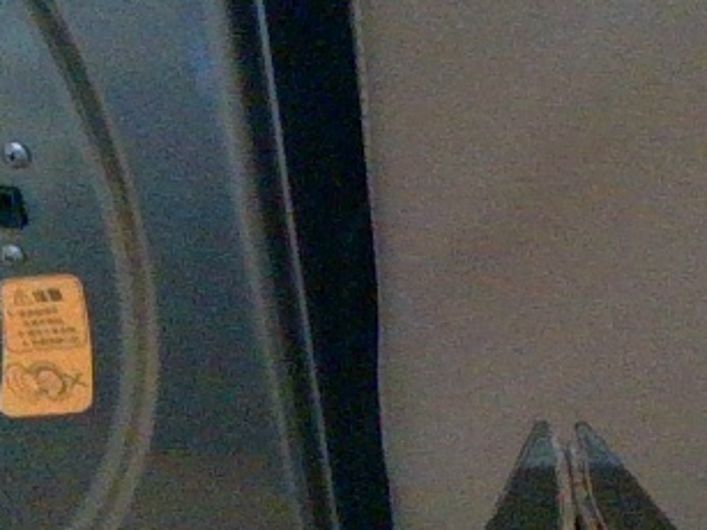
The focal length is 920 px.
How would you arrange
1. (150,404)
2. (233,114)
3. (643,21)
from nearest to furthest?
(643,21)
(233,114)
(150,404)

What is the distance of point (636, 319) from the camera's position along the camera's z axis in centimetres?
30.0

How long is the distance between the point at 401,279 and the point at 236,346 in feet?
0.204

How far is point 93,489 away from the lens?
370 millimetres

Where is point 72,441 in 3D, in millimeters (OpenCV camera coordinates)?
(-104, 66, 360)

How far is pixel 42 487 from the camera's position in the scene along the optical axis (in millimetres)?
374

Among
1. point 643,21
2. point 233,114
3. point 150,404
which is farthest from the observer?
point 150,404

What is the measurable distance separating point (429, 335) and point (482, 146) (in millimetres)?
76

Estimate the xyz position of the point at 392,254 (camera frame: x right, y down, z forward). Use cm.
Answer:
(1.4, -0.4, 31.1)

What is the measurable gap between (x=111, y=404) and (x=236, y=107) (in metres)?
0.128

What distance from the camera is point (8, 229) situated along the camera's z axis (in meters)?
0.316

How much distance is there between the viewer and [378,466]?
1.274ft

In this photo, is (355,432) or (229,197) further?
(355,432)

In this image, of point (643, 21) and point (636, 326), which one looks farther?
point (636, 326)

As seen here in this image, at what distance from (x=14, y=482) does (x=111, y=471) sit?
4.2 cm

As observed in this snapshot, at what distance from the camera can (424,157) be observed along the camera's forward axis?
288mm

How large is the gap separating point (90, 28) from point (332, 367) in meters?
0.150

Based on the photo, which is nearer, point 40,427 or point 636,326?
point 636,326

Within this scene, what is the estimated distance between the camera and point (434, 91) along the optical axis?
27.6 centimetres

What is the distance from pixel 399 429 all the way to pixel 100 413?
110 mm

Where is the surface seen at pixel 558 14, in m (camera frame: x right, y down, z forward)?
(0.058, -0.071, 0.255)

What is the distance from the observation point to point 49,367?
344 mm

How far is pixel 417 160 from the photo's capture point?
0.290 m
